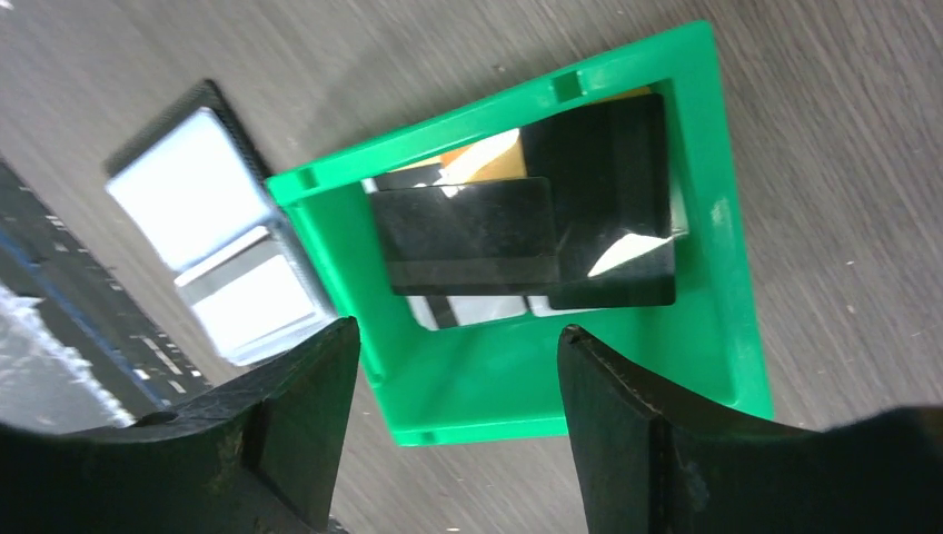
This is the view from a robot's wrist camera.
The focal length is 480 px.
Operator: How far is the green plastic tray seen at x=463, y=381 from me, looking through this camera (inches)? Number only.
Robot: 8.5
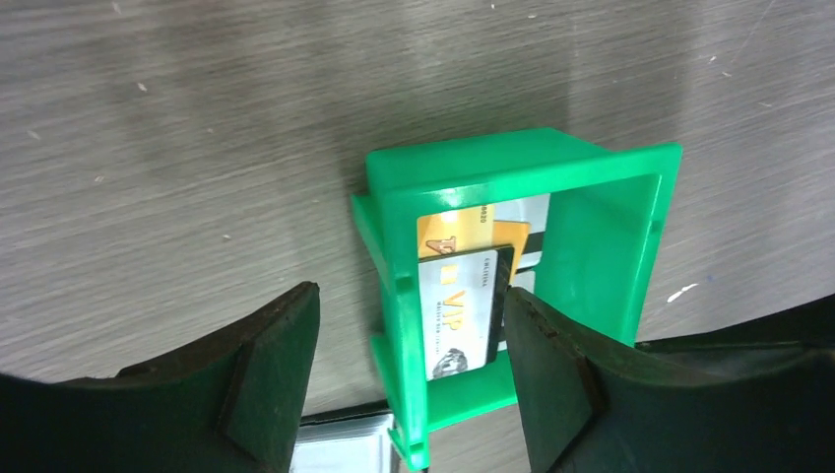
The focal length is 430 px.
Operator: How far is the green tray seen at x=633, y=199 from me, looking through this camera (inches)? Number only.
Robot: 7.1
